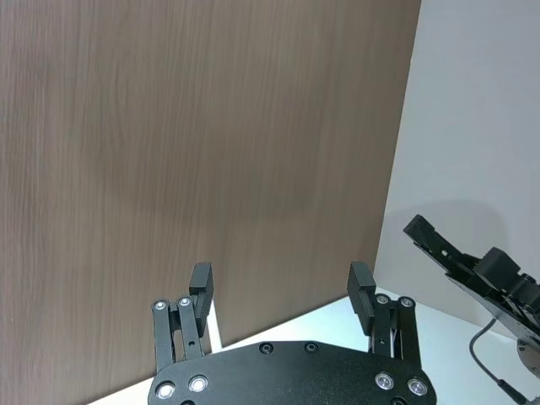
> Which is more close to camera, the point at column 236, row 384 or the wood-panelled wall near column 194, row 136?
point at column 236, row 384
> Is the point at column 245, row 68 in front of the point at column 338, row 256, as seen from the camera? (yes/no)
Yes.
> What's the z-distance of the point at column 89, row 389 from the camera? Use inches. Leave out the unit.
14.4
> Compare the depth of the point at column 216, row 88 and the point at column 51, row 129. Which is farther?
point at column 216, row 88
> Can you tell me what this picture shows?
A black two-fingered gripper points toward a wood-grain panel above a white surface, with a pale wall and another black mechanical device with a cable on the right.
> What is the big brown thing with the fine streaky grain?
It is a flat wood-grain panel or wall.
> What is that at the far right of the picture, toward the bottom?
It is a black mechanical device with a cable, which looks like part of another robot arm or gripper.
